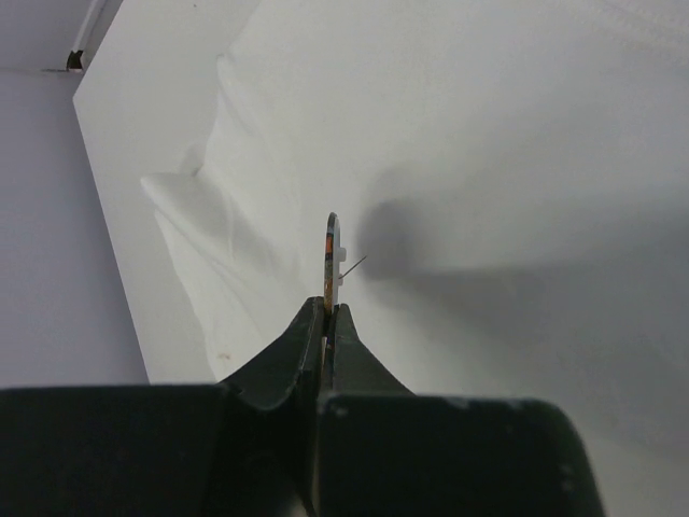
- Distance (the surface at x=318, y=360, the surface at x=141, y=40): 29.8cm
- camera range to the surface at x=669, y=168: 9.4cm
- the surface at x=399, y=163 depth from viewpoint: 14.9cm
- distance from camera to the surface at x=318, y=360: 9.1cm
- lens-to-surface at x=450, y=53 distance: 12.6cm
